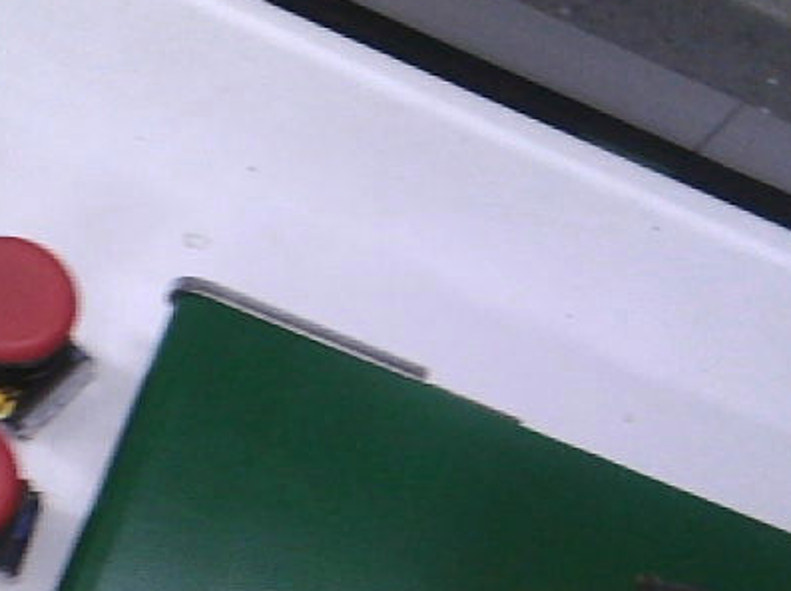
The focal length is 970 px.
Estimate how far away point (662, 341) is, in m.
0.397
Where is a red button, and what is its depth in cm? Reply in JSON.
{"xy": [10, 297], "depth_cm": 27.3}
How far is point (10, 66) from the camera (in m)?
0.376
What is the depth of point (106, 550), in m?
0.263
